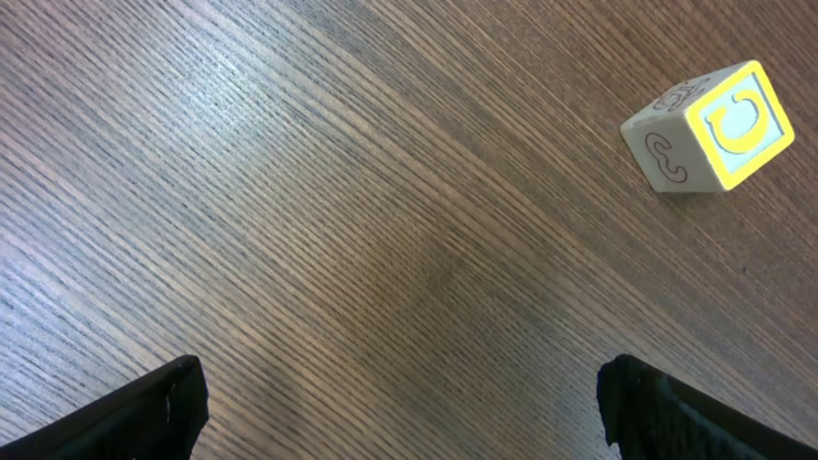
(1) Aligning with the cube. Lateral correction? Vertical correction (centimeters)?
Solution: 9.2 centimeters to the right and 4.5 centimeters up
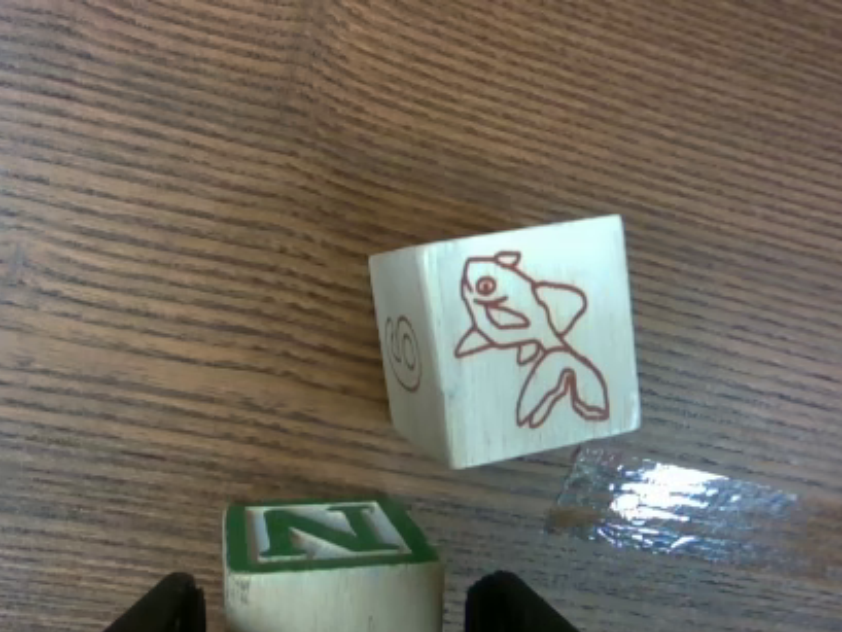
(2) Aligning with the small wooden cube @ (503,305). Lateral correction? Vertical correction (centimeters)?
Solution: 2.1 centimeters to the right and 4.1 centimeters up
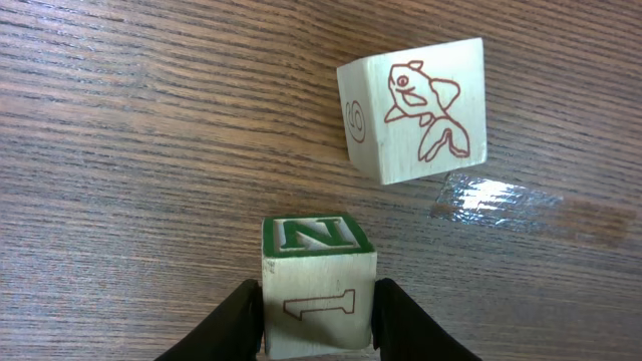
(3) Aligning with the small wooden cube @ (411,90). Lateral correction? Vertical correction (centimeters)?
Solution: 2.2 centimeters to the right and 5.8 centimeters up
